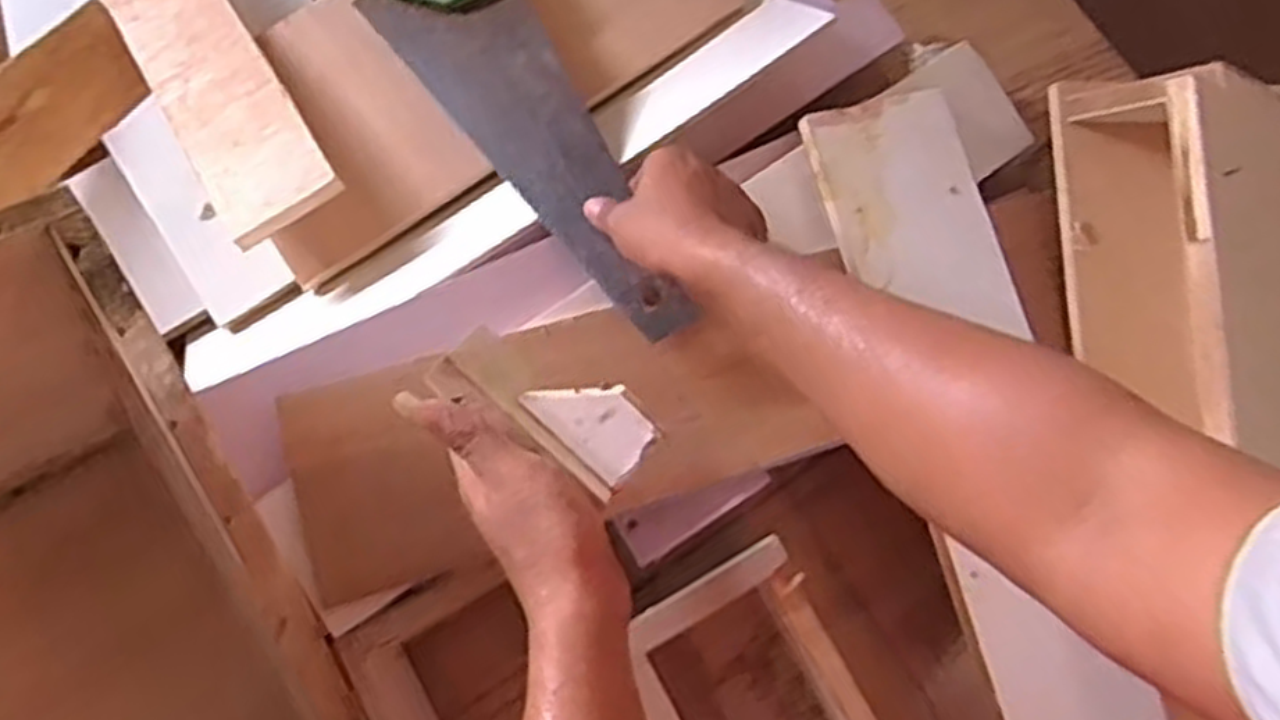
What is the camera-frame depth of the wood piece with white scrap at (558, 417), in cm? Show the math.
Edge pixels: (461, 343), (641, 464)
Actual size across the view ~ 11.3 cm
Size in pixels = sqrt((641 - 461)**2 + (464 - 343)**2) = 217 px
Focal length ~ 1020 px
Distance = focal length * actual size / size in pixels = 1020 * 11.3 / 217 = 53.1 cm
